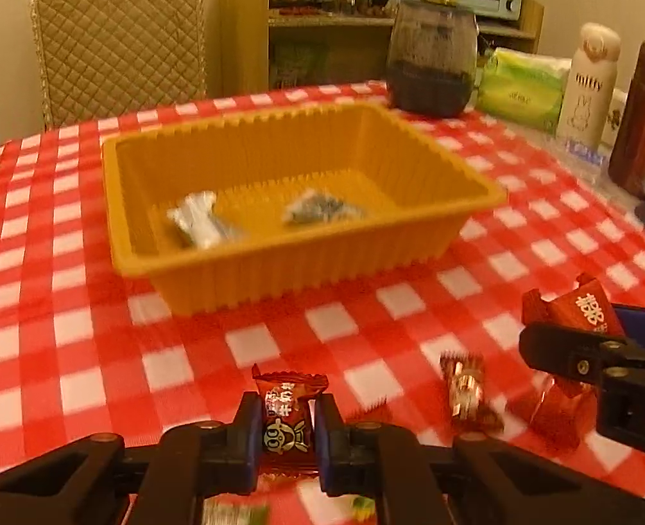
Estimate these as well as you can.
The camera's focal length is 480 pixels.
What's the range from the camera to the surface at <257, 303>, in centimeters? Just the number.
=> 32.2
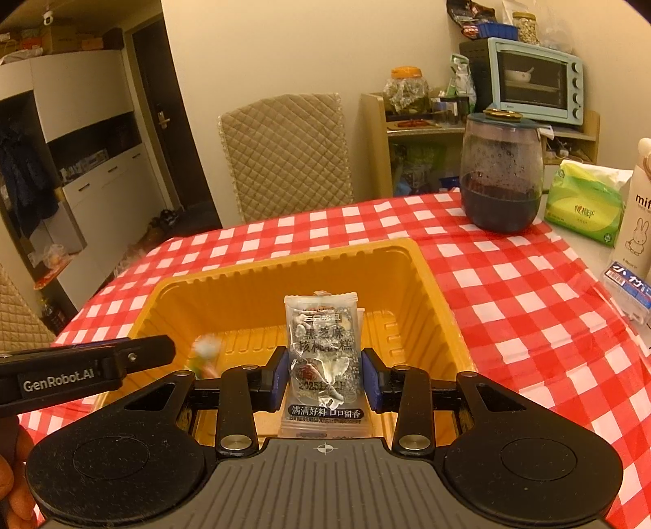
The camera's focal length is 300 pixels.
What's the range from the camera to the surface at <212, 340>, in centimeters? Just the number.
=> 30.7
